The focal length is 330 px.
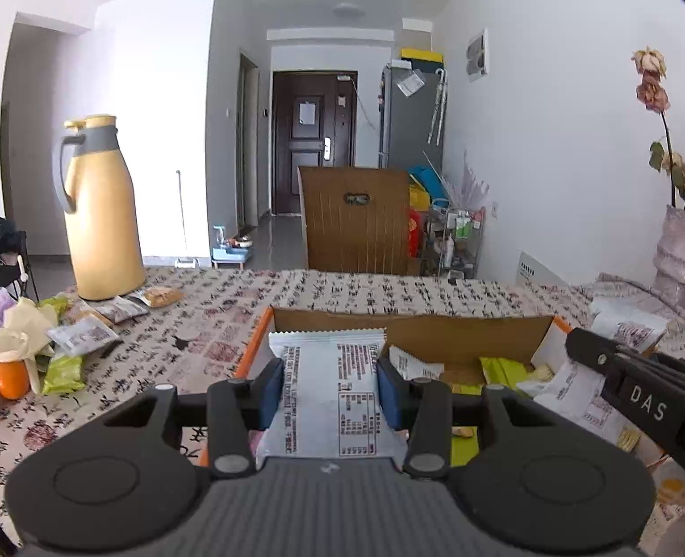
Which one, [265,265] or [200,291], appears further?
[265,265]

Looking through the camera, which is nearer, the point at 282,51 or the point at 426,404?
the point at 426,404

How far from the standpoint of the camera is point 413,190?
253.7cm

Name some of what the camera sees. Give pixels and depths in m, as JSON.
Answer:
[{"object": "white snack packet", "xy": [333, 388], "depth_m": 0.126}, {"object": "cardboard box", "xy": [409, 339], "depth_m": 0.340}]

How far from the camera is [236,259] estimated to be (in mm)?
2661

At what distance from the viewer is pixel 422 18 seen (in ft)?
8.916

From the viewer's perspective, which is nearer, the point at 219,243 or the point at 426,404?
the point at 426,404

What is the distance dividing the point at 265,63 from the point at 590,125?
4.073 m

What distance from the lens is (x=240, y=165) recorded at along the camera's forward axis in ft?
10.971

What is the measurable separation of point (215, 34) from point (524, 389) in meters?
3.035

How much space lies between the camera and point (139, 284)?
1.672 ft

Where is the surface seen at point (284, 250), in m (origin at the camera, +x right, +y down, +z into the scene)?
(-0.554, -0.269, 3.150)

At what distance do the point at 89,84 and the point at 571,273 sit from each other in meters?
3.727

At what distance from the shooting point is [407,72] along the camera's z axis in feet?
8.193

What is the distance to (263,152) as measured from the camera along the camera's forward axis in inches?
155.47

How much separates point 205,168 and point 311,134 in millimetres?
2315

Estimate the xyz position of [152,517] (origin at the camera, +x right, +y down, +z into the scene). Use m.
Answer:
(-0.031, 0.039, 0.038)

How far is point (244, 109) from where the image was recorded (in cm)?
342.8
